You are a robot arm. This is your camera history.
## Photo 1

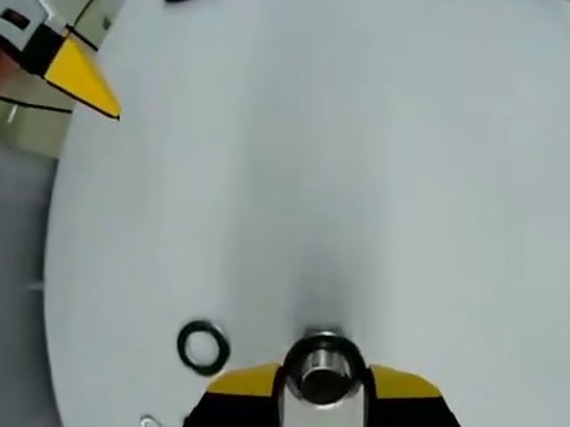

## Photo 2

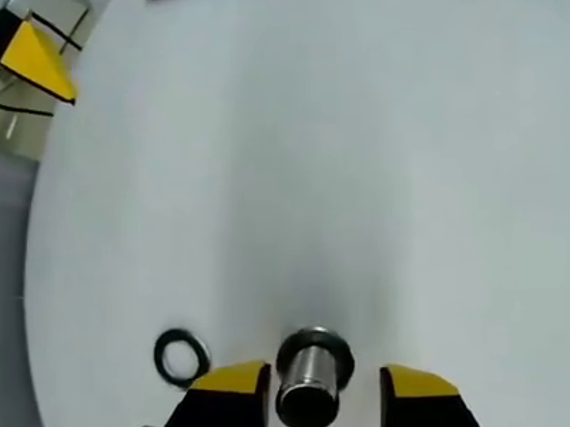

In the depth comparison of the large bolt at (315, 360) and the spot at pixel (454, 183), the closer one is the large bolt at (315, 360).
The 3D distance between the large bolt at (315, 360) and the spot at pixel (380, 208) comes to 8.5 cm.
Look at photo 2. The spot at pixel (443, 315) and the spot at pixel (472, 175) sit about 8.1 cm from each other.
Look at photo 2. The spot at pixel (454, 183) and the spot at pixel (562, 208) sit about 8.7 cm from each other.
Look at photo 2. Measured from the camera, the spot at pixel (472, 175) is 14.8 cm away.
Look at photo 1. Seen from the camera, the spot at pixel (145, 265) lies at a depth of 18.2 cm.
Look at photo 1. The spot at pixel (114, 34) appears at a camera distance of 24.3 cm.
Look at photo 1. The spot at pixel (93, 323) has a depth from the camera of 17.9 cm.
